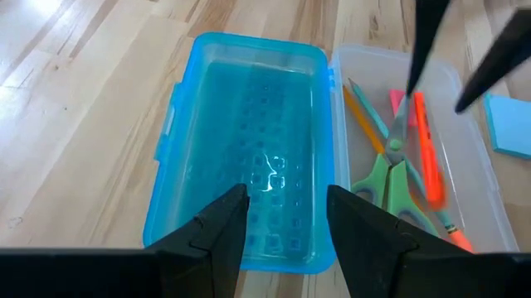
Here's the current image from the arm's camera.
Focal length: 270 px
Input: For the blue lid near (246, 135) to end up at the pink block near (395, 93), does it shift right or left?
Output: right
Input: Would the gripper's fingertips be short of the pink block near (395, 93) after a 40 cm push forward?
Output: Nope
